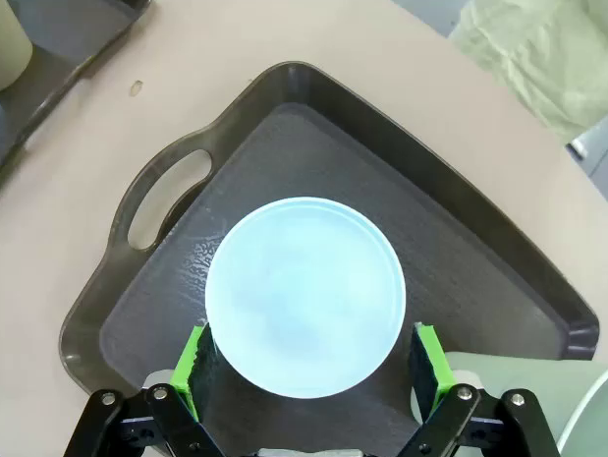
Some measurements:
[request] Estimate the camera's range to the surface at (143, 375).
[reply] About 21.3 cm
[request] Estimate, in the real 3D scene, the distance from the surface at (131, 104) to the surface at (296, 222).
[reply] About 17.7 cm
[request] Give me the range from the camera to the surface at (131, 104).
[reply] About 25.1 cm
[request] Camera distance of the surface at (44, 265)?
[reply] About 22.4 cm
[request] Measure the surface at (143, 375) to the surface at (263, 61), straight line.
[reply] About 25.5 cm
[request] Based on this photo, what's the distance between the surface at (439, 423) and the surface at (82, 448)?
[reply] About 9.7 cm
[request] camera to the surface at (439, 423) distance pls
[reply] About 8.3 cm
[request] What's the depth of the surface at (263, 61) in this frame?
[reply] About 26.8 cm
